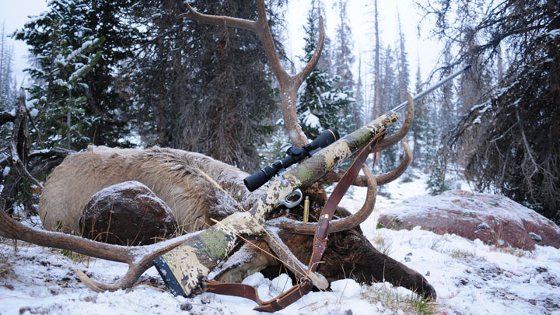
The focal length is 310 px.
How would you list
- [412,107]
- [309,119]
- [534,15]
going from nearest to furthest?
[412,107], [534,15], [309,119]

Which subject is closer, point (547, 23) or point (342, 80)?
point (547, 23)

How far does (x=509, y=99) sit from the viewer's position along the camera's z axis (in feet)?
22.7

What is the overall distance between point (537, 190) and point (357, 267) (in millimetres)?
7208

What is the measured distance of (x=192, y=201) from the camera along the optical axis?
9.41 feet

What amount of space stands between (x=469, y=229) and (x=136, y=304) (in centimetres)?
525

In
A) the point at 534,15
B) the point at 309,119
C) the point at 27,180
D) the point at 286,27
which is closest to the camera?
the point at 27,180

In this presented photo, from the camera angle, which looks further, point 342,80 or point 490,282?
point 342,80

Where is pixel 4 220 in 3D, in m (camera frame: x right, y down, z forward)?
(-1.37, 0.31, 1.52)

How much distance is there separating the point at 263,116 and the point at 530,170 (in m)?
6.28

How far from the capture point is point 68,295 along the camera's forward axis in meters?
1.37

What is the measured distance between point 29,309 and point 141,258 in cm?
56

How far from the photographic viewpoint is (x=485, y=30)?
705cm

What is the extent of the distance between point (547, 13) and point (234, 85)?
6690 millimetres

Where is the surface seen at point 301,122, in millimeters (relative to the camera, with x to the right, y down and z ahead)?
(786, -1286, 11219)

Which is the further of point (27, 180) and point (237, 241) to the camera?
point (27, 180)

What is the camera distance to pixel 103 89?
8.24 meters

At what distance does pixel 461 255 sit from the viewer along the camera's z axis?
144 inches

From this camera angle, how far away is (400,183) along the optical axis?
25531mm

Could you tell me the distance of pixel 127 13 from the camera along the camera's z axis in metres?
7.27

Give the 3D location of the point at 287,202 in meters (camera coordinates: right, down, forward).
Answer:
(0.05, 0.32, 2.16)

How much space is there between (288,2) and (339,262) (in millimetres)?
6885

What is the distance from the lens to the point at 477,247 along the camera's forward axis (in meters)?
4.34
